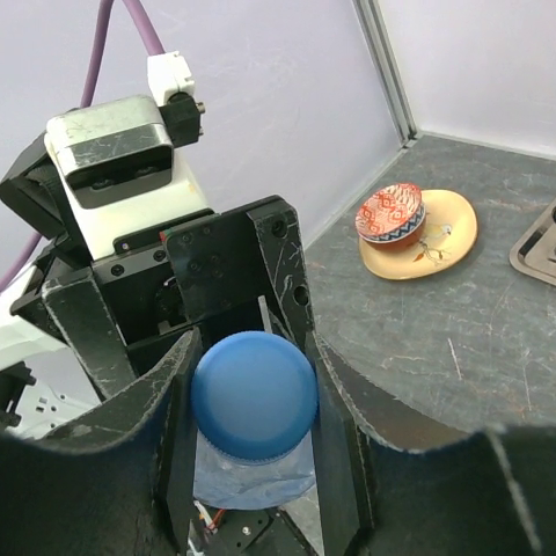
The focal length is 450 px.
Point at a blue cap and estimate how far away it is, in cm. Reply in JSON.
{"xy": [255, 388], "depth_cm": 11.5}
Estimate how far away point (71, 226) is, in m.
0.26
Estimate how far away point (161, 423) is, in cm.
8.5
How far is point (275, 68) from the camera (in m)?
0.80
